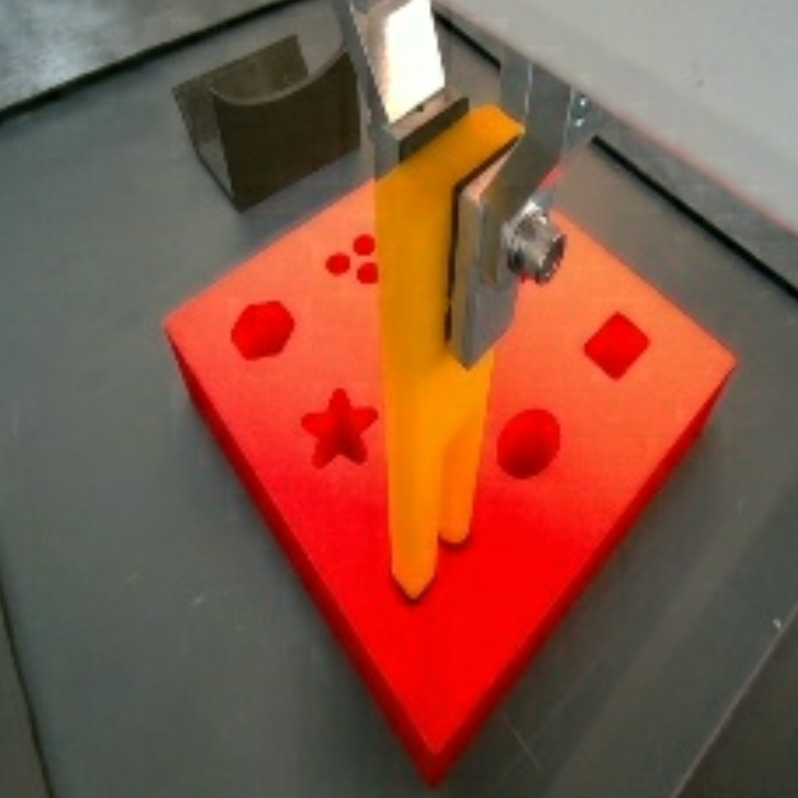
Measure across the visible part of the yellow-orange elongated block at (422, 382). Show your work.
Actual span ≈ 14.1 cm
Endpoints: (401, 585), (449, 132)
Apparent span = √((449 - 401)² + (585 - 132)²) = 456 px
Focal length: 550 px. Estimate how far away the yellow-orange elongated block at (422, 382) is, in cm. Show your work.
Distance from the camera = focal length · actual span / apparent span = 550 · 14.1 / 456 = 17.0 cm
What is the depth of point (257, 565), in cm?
29.4
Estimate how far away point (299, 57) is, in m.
0.506
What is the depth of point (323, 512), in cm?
25.2
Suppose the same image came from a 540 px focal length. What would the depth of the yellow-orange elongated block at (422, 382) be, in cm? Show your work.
Distance from the camera = focal length · actual span / apparent span = 540 · 14.1 / 456 = 16.7 cm
